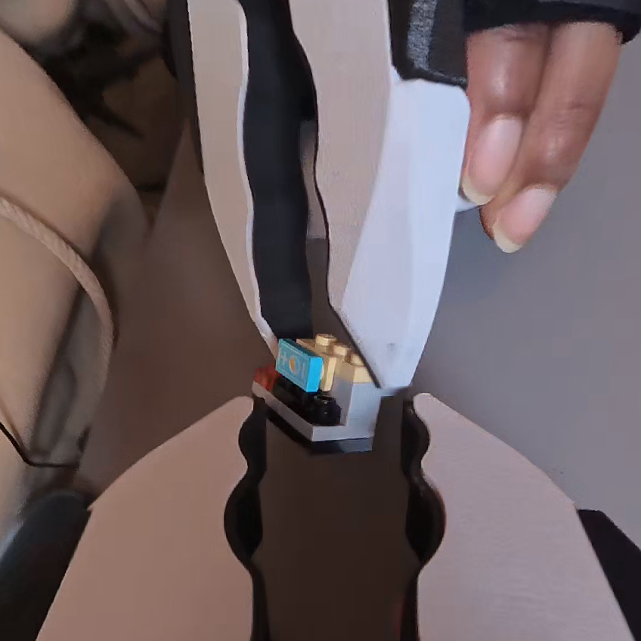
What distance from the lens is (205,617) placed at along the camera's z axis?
7.0cm

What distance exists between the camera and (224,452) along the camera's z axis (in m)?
0.105

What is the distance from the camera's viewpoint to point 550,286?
172 mm

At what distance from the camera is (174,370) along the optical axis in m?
0.250

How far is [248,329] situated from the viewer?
23.4cm

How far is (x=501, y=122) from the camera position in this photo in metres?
0.119

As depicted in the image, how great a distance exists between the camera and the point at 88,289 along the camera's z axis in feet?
0.852

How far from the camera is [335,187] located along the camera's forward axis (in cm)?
11.9

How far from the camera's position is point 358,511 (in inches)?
6.72
